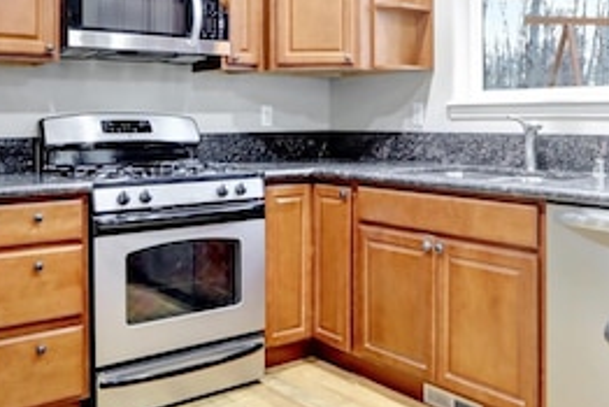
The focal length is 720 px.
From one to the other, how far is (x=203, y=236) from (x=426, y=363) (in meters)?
1.00

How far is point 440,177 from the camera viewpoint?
2.78 metres

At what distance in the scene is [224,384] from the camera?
3069 millimetres

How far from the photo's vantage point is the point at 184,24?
315 centimetres

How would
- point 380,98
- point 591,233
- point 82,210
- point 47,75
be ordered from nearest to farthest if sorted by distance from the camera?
point 591,233 < point 82,210 < point 47,75 < point 380,98

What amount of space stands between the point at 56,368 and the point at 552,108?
7.25 ft

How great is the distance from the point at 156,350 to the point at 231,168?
0.86 meters

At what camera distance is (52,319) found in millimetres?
2653

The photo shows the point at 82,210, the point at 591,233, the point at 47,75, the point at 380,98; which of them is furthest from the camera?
the point at 380,98

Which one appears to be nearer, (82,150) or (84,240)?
(84,240)

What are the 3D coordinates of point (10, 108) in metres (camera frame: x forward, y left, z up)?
(3.12, 1.28, 0.42)

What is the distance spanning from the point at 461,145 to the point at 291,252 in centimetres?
96

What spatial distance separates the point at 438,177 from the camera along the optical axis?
2783 mm

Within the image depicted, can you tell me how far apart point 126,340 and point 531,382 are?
4.78 feet

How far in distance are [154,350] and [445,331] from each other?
1.11 m

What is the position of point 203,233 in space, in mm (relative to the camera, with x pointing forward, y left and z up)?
(2960, 410, -112)

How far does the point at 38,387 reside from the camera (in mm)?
2640

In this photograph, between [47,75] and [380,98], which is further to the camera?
[380,98]

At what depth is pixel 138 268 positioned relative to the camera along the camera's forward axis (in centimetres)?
282

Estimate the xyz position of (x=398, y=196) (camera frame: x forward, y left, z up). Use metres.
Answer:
(2.91, -0.38, 0.04)

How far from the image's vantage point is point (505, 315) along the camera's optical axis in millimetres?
2549

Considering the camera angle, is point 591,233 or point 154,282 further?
point 154,282

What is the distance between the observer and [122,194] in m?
2.71
